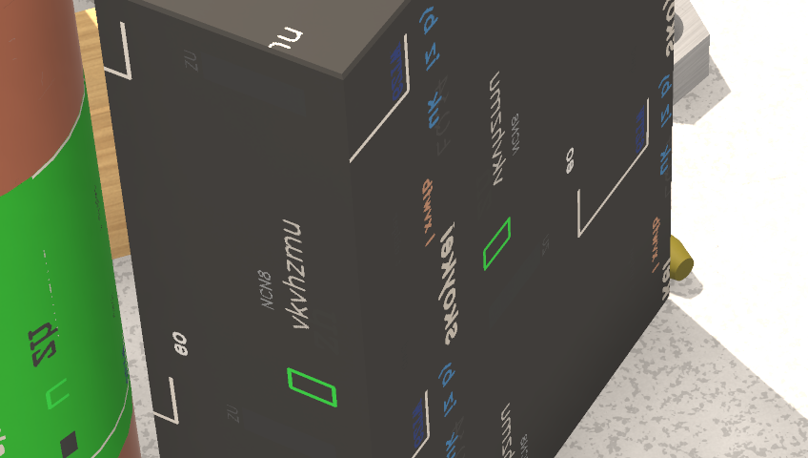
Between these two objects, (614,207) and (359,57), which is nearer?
(359,57)

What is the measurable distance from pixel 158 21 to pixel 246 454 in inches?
5.49

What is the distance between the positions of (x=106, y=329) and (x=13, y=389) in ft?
0.11

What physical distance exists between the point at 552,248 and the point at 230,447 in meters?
0.10

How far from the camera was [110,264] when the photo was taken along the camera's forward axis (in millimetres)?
858

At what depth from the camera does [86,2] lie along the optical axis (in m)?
1.07

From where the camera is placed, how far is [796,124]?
3.349ft

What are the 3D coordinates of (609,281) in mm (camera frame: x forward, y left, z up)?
(923, -55, -14)

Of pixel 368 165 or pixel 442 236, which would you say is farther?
pixel 442 236

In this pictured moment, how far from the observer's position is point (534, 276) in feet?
2.86

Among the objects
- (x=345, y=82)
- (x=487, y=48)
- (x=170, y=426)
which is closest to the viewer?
(x=345, y=82)

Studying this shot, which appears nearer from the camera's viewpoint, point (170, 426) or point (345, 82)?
point (345, 82)

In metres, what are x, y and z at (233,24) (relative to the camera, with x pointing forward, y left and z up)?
(0.741, 0.037, 0.044)

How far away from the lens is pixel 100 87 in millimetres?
958

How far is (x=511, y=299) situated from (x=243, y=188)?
0.370 feet

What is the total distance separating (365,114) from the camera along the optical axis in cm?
74.5

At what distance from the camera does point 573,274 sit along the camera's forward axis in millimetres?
896

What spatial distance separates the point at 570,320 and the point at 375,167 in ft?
0.52

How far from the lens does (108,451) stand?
881 millimetres

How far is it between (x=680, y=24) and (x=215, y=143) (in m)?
0.30

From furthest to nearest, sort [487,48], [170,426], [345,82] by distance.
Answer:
[170,426] > [487,48] > [345,82]

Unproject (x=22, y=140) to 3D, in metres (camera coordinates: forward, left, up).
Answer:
(0.788, 0.088, 0.020)

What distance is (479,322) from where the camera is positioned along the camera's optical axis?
0.85 m
